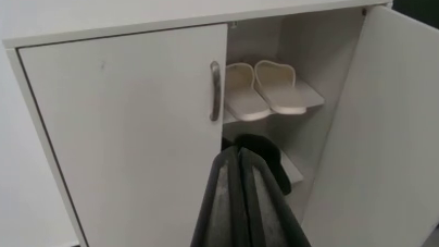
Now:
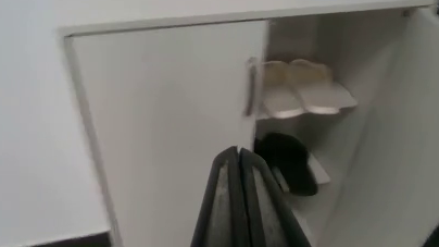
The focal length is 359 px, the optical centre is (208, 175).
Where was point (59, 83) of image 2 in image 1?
[17, 95]
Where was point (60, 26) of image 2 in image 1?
[8, 38]
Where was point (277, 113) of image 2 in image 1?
[245, 116]
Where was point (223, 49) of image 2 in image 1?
[184, 54]
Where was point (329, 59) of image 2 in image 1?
[294, 58]
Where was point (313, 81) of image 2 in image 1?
[279, 81]
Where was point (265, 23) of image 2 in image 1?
[227, 26]
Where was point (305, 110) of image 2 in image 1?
[273, 111]
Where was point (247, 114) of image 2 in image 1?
[213, 119]
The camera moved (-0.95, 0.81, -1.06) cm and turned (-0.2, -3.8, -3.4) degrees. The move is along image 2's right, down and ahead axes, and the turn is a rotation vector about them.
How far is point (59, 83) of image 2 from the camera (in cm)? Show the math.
Same point in image 1: (17, 95)
Lens distortion: small
Corrected for the turn = (17, 95) rotated by (0.2, 3.8, 3.4) degrees = (51, 86)
Disparity in x = 51 - 59 = -8 px, too small to triangulate
Depth by eye ≈ 65.6 cm
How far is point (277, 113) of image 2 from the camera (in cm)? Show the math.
Same point in image 1: (245, 116)
Lens distortion: small
Corrected for the turn = (245, 116) rotated by (0.2, 3.8, 3.4) degrees = (273, 117)
Disparity in x = 273 - 277 = -4 px, too small to triangulate
Depth by eye ≈ 57.6 cm
